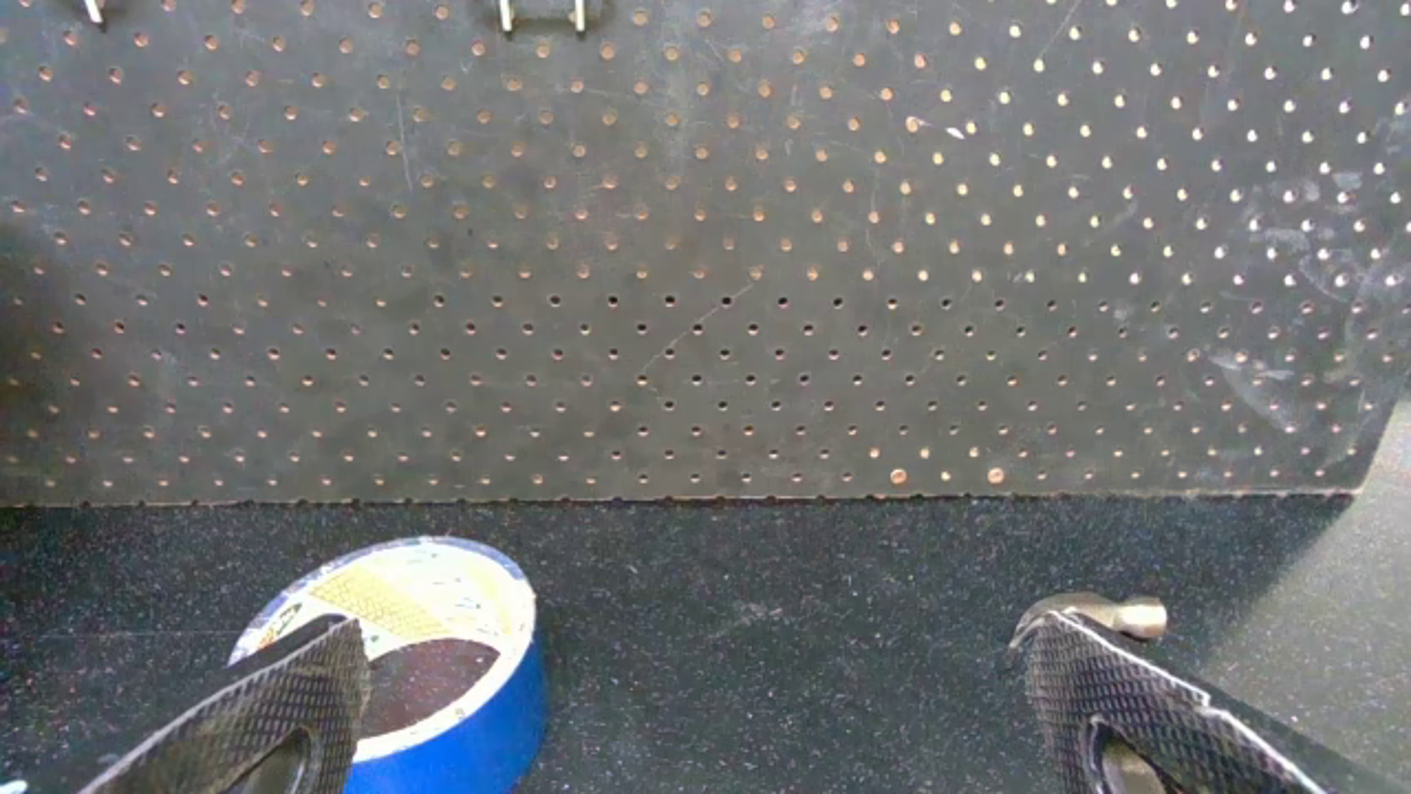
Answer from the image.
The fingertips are 153 millimetres off the table.
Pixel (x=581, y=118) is 179 millimetres above the table.
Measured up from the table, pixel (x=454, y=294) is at 105 millimetres.
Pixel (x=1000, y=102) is 188 millimetres above the table.
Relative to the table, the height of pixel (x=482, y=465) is 22 millimetres.
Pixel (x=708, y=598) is 0 millimetres above the table.
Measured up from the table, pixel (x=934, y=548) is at 0 millimetres.
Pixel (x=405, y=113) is 180 millimetres above the table.
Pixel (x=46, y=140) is 167 millimetres above the table.
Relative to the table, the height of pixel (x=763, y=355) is 77 millimetres.
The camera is 230 millimetres above the table.
